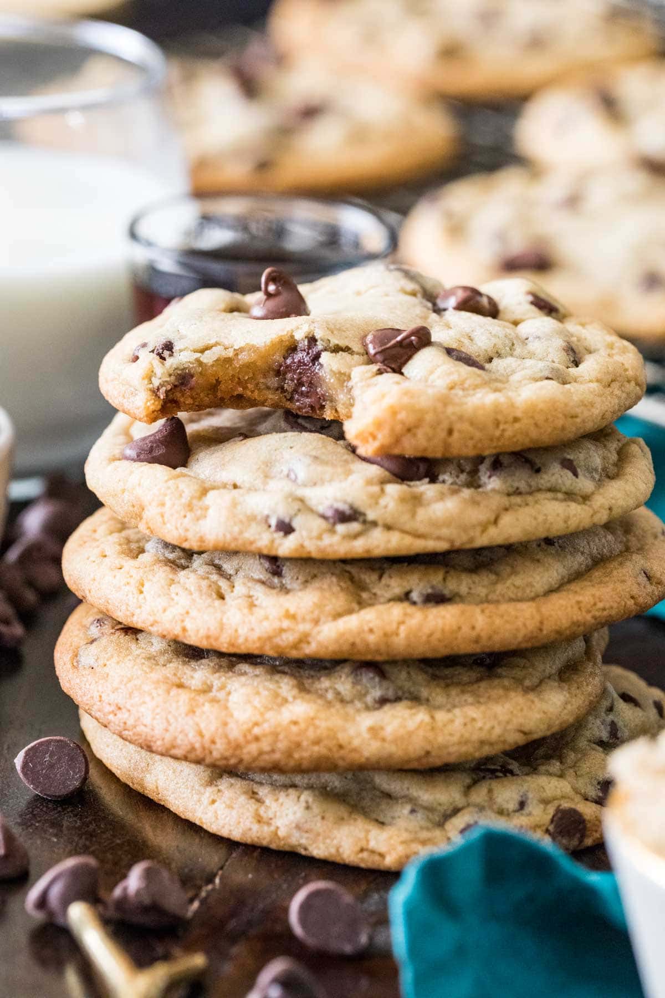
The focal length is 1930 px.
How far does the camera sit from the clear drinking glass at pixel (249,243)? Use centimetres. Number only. 40.2
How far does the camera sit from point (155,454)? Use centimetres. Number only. 27.9
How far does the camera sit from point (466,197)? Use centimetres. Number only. 52.4
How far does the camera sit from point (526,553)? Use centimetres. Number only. 27.7
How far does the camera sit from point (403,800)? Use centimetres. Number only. 27.3
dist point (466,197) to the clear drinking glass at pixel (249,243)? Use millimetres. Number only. 136
